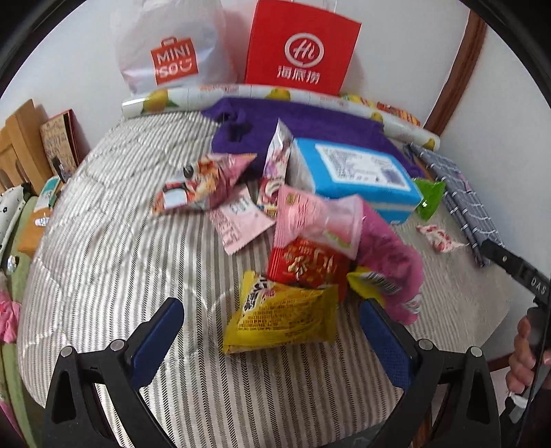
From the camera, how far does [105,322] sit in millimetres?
128

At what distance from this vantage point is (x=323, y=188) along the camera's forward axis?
0.594 ft

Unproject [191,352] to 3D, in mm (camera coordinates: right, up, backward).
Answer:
(-60, -85, -134)

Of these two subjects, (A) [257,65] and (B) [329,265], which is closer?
(B) [329,265]

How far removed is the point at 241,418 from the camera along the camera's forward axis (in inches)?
4.40

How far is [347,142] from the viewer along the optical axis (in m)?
0.362

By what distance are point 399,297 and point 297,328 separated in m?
0.096

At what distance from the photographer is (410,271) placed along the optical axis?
137mm

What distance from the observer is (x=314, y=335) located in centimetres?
12.4

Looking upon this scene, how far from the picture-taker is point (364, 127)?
0.393 meters

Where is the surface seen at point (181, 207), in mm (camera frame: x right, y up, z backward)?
(-84, 29, -184)

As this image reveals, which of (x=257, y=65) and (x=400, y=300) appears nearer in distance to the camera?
(x=400, y=300)

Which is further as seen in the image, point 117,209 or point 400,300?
point 117,209

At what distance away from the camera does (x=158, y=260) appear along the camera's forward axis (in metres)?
0.171

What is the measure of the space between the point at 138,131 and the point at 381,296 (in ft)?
1.427

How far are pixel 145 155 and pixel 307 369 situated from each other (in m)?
0.332

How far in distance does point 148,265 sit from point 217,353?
0.097 m

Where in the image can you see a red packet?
(310, 265)

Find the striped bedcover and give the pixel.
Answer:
(121,241)
